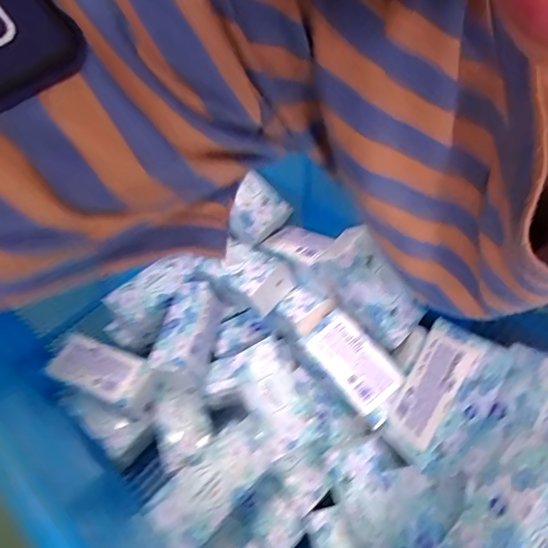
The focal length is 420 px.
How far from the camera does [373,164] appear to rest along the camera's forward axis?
188 millimetres

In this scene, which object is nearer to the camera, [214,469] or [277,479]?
[214,469]

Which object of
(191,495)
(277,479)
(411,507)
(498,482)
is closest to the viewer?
(498,482)

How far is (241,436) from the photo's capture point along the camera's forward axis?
63.7 cm

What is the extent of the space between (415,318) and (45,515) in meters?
0.665

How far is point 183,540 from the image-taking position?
1.891 ft

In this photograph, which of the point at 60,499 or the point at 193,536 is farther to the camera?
the point at 60,499

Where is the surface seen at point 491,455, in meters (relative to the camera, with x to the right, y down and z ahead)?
(0.272, 0.228, 0.532)

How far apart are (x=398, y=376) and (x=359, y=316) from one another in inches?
4.22

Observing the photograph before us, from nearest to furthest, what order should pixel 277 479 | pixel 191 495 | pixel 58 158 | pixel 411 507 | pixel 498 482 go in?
pixel 58 158 < pixel 498 482 < pixel 411 507 < pixel 191 495 < pixel 277 479

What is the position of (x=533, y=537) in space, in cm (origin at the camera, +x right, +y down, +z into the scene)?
(26.6, 27.0, 43.5)

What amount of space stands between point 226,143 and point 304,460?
64.6 cm

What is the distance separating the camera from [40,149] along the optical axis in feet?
0.358

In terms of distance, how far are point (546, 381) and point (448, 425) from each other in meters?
0.128

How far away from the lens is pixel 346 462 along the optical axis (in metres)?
0.612

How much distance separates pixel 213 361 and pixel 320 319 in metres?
0.223

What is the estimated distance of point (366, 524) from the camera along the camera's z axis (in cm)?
58.7

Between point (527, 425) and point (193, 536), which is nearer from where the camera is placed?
point (527, 425)

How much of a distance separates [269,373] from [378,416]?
184mm

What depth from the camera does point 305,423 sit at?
0.656 metres

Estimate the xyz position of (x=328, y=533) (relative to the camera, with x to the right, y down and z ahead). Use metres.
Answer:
(0.082, 0.391, 0.639)

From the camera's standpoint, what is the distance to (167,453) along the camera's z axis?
71.8 centimetres

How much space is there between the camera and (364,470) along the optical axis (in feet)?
1.958
